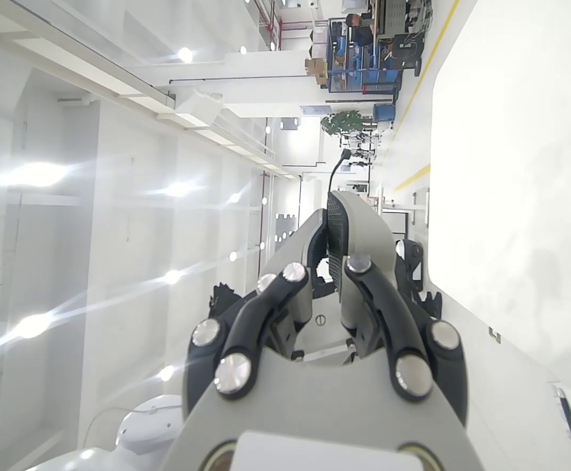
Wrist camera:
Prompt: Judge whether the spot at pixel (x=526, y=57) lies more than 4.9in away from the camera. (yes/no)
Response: yes

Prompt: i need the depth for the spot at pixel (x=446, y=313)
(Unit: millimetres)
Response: about 2201mm

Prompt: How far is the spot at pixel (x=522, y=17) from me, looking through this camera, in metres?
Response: about 0.235m

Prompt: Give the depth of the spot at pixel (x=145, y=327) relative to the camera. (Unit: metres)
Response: about 5.098m

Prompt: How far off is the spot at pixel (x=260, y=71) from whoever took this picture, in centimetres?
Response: about 467.3cm

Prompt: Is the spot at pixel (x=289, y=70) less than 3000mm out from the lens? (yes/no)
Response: no

